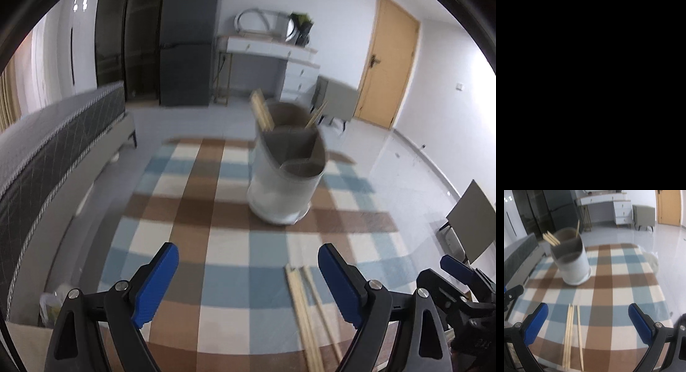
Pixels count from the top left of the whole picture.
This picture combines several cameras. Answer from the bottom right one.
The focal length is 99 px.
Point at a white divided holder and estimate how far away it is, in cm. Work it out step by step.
Position in the image: (573, 263)
Opposite edges: (554, 262), (585, 251)
Size in the image = √((585 − 554)² + (262 − 251)²) = 33 px
True size ≈ 10.3 cm
Distance from the camera = focal length × true size / size in the image = 99 × 10.3 / 33 = 30.9 cm
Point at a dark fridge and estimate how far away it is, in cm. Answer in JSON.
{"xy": [560, 201], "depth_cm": 132.9}
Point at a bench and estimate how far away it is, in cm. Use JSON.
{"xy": [618, 276], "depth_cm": 34.7}
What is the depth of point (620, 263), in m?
0.395
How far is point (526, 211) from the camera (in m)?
1.485
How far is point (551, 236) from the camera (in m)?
0.303
